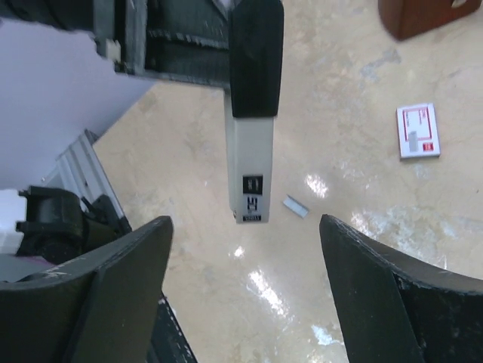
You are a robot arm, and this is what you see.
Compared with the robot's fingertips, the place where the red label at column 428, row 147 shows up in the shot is higher.
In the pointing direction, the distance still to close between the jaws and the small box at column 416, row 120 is 7.8 inches.
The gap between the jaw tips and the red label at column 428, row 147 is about 10.9 inches.
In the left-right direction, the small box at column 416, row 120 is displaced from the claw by 7.8 inches right.
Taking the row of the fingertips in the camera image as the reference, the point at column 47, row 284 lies below it.
